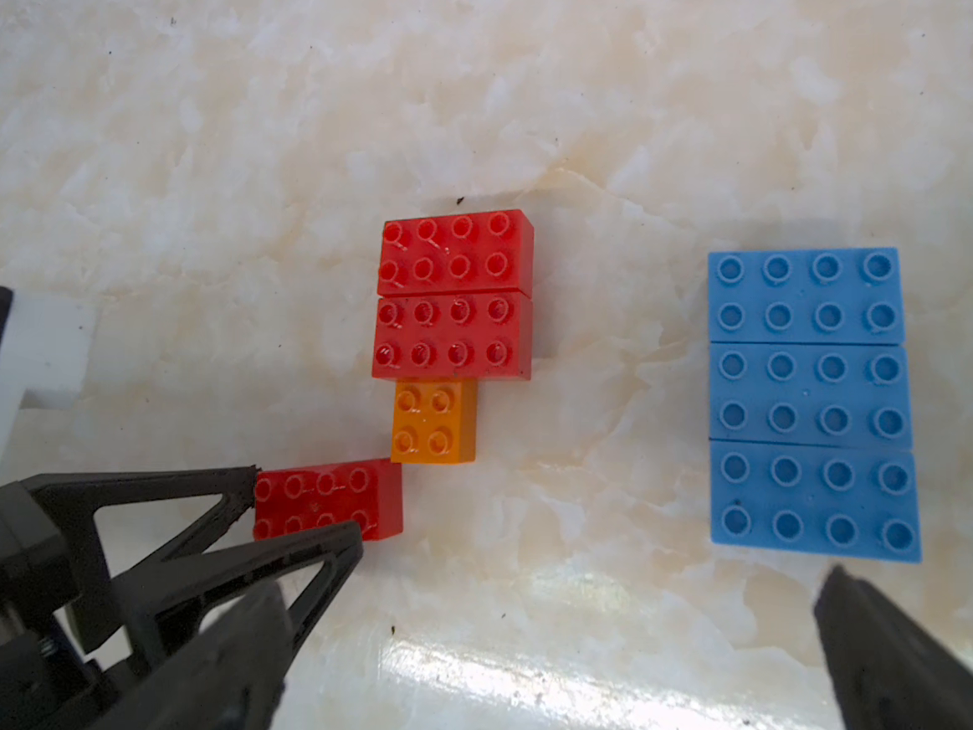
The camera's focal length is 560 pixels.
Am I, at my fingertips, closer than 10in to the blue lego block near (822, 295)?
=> Yes
